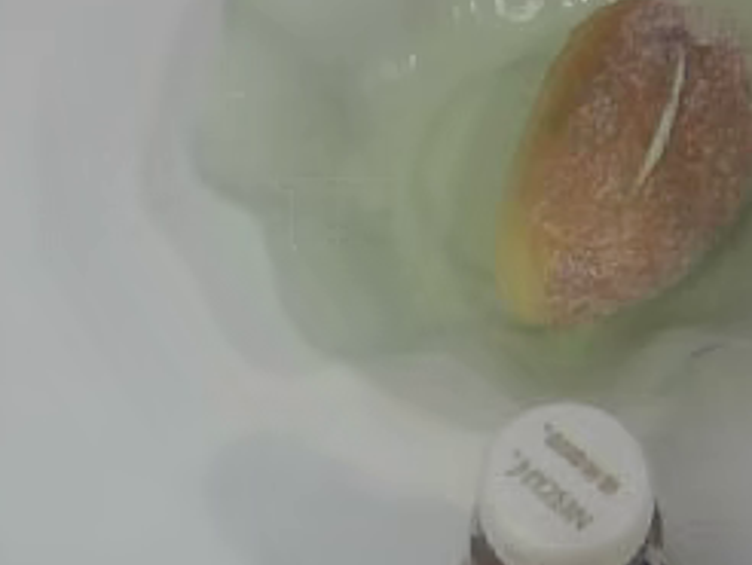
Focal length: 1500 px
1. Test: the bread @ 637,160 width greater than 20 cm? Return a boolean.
False
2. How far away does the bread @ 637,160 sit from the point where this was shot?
Around 0.418 m.
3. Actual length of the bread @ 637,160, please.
It's 0.098 m long.
